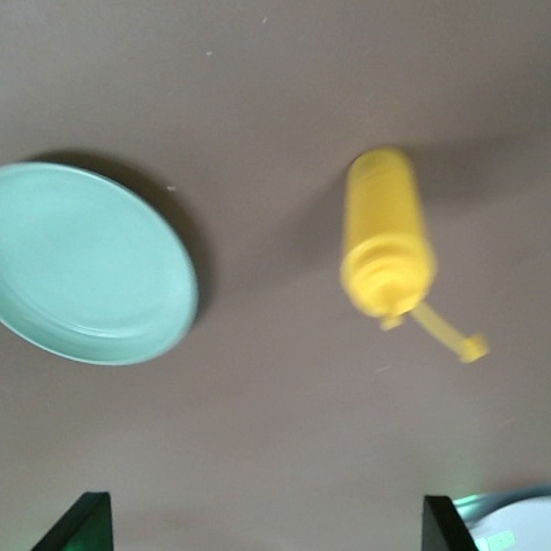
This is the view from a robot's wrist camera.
How far should the end effector advance along its axis to be level with the mint-green plate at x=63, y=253? (Unit: inches) 11.9
To point the jaws dead-on at the mint-green plate, how much should they move horizontally and vertically in the gripper's frame? (Unit: inches) Count right and down as positive. (-7.8, -3.0)
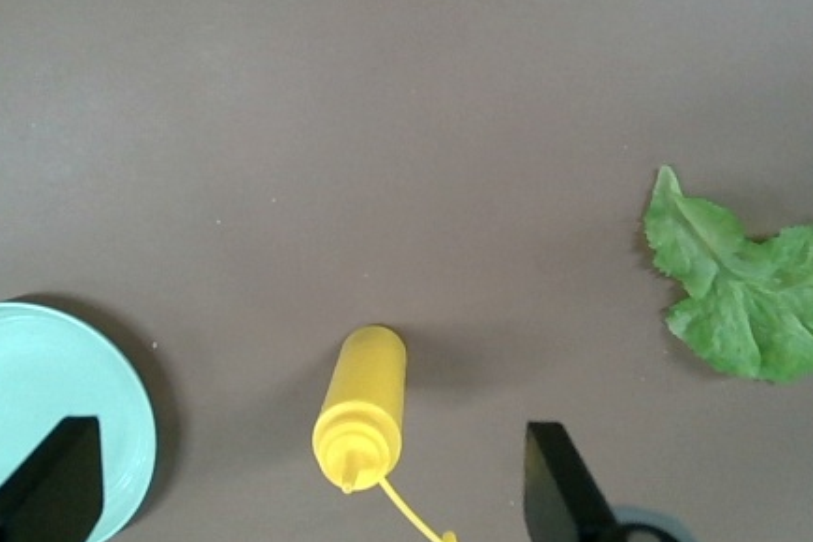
How far should the end effector advance along its axis to be level with the yellow squeeze bottle? (Unit: inches) 7.8
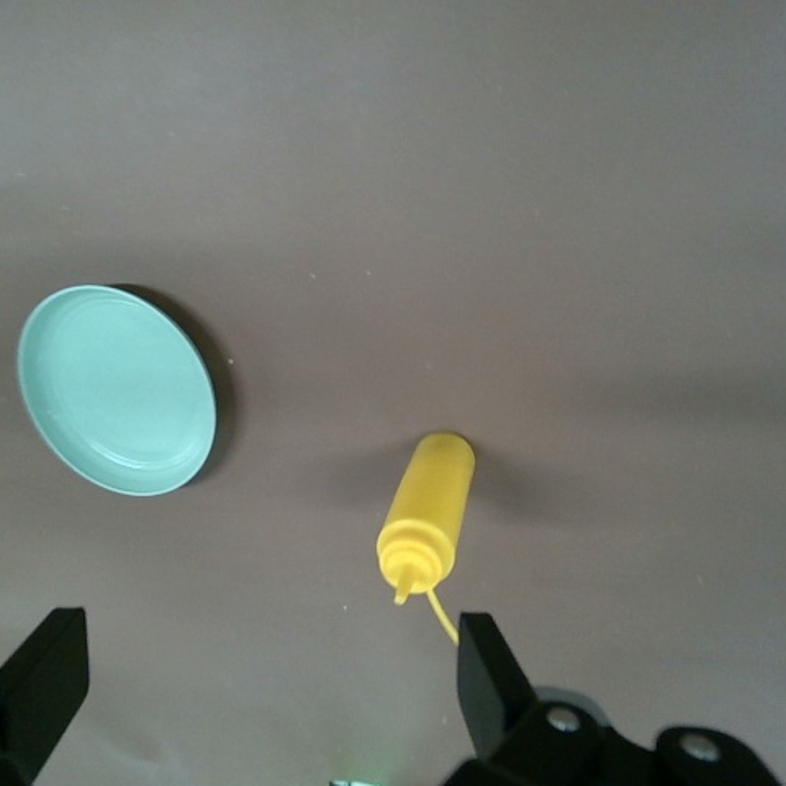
How far should the end effector advance along its axis to be level with the yellow squeeze bottle? (Unit: inches) 8.4
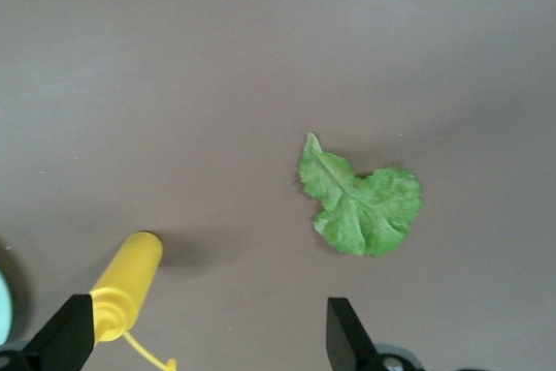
How far should the end effector advance along its axis to be level with the yellow squeeze bottle? (Unit: inches) 6.7
